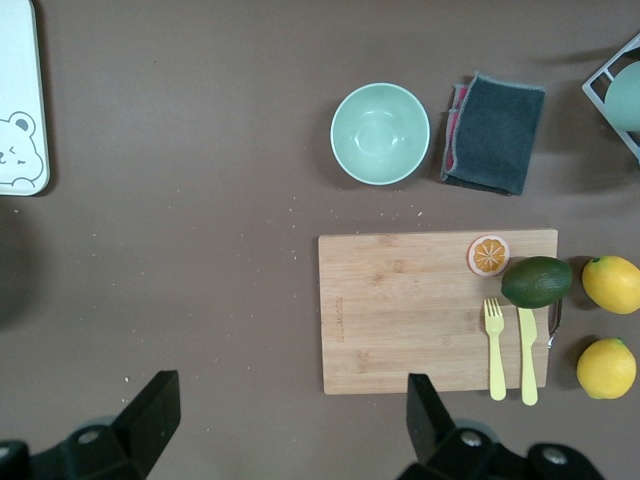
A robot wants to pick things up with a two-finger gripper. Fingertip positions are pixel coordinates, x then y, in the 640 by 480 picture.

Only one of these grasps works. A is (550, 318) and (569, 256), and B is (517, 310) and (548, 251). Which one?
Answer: B

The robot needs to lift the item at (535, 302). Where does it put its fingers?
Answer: [[512, 308], [552, 251]]

